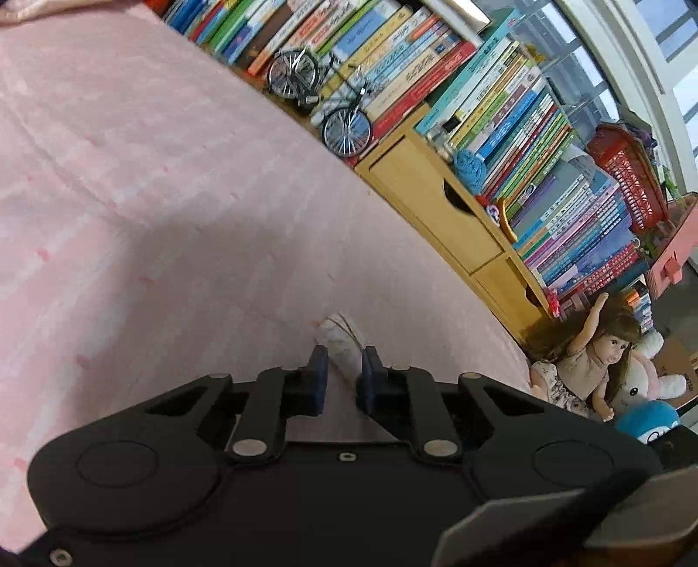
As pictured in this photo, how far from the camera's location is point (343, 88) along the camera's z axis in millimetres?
384

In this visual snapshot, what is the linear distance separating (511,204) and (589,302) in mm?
241

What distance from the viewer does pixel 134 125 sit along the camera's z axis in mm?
167

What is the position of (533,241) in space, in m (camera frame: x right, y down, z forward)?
(0.302, -0.057, 0.468)

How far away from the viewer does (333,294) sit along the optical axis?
22.5 centimetres

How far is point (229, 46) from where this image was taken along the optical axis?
348mm

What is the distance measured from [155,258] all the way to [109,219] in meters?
0.032

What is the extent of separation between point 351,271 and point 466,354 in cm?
16.9

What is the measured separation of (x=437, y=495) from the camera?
4.6 cm

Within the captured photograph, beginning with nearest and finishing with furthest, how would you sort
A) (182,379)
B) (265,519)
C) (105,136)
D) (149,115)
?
(265,519) < (182,379) < (105,136) < (149,115)

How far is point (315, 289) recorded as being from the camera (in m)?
0.213

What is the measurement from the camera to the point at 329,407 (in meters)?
0.164

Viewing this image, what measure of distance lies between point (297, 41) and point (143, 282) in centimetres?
38.9

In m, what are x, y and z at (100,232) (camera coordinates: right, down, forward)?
(-0.114, -0.020, 0.119)

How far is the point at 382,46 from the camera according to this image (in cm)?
35.4

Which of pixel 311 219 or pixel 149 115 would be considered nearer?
pixel 149 115

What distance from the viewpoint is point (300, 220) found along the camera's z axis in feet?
0.817

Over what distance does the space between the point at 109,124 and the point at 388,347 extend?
0.248 meters

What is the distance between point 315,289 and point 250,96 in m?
0.257

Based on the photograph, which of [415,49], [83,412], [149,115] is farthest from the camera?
[415,49]

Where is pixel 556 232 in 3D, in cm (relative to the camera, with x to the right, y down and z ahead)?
(34.2, -7.2, 45.1)

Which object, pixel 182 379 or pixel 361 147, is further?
pixel 361 147

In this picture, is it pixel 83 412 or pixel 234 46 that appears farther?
pixel 234 46
